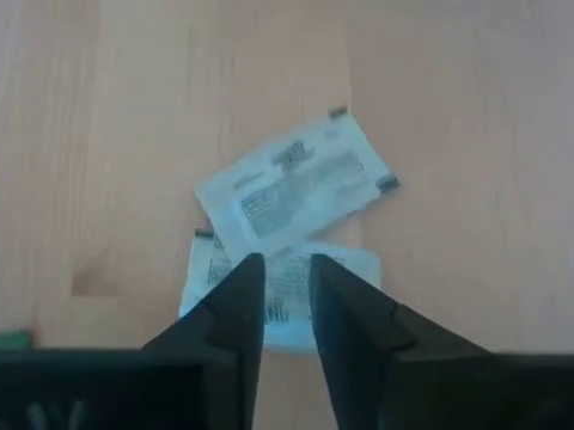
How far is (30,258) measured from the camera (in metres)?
0.120

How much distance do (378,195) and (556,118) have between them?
71 millimetres

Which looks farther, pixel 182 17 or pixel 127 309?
pixel 182 17

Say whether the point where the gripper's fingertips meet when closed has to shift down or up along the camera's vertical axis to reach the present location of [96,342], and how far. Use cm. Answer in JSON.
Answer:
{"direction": "down", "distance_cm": 2.2}

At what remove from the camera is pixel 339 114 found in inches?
5.49

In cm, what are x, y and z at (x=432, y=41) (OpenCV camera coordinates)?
(5.4, -6.5, 14.9)

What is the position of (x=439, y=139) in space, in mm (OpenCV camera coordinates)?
(53, -27, 140)

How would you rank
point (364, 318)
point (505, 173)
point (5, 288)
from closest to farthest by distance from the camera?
point (364, 318), point (5, 288), point (505, 173)

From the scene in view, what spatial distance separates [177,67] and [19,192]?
0.236 feet

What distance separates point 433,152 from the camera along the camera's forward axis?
0.454ft

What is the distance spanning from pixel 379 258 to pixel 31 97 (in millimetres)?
137

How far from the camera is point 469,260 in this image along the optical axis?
13.0 cm

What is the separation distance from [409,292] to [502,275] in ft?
0.101

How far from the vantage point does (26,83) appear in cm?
13.5

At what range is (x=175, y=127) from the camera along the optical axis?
0.441 ft

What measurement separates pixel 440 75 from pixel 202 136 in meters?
0.090

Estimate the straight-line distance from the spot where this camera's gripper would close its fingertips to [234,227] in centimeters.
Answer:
2.9

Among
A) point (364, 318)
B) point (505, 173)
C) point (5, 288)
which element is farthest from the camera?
point (505, 173)

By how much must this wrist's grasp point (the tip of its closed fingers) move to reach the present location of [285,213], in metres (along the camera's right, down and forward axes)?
(-0.001, -0.019, 0.020)

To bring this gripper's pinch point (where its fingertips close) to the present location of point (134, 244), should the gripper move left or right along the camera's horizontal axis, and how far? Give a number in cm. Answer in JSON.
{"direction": "left", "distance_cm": 5.1}

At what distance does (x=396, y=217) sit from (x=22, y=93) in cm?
14.2

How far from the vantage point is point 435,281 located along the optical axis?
0.128m

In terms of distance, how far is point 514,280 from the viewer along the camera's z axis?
130mm

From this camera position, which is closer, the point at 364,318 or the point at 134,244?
the point at 364,318

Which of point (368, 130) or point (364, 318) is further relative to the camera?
point (368, 130)

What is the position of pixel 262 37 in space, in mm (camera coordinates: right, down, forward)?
(-10, -68, 145)

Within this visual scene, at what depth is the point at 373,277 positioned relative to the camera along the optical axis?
126 millimetres
